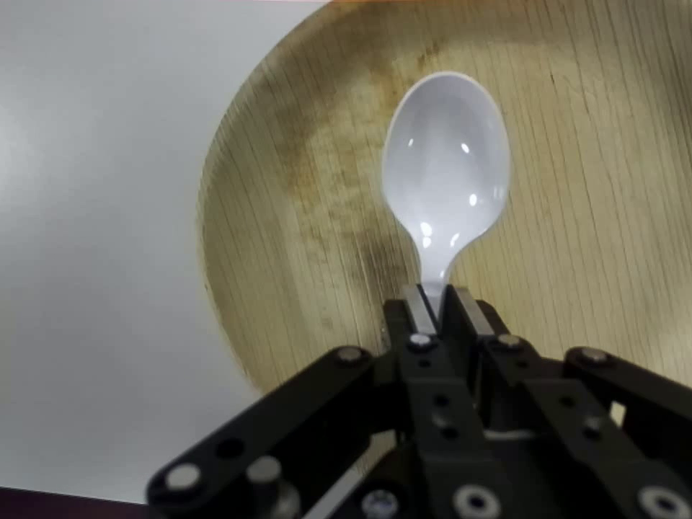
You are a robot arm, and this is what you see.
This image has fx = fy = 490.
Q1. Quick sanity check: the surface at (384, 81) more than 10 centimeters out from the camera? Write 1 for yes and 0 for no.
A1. 1

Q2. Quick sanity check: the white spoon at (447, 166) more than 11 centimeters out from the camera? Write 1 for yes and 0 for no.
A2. 1

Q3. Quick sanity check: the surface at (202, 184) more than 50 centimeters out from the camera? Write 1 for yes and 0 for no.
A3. 0

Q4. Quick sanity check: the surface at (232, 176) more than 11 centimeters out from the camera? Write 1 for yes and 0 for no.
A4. 1

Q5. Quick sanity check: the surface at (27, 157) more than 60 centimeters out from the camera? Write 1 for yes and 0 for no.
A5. 0

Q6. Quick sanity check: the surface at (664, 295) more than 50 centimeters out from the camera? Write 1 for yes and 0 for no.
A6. 0

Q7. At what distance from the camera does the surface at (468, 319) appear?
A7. 14.0 centimeters

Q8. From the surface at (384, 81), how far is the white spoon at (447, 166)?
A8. 6.0 centimeters

